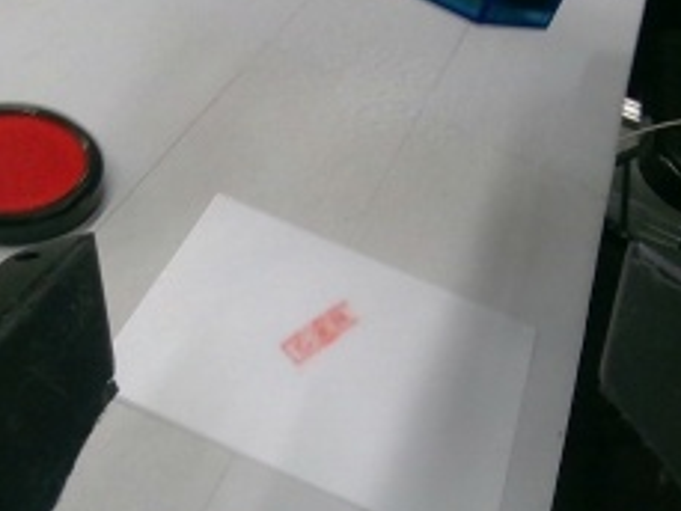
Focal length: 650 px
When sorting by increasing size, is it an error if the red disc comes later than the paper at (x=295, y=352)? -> yes
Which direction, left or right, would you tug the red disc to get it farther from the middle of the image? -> left
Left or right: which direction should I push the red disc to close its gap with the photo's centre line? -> right
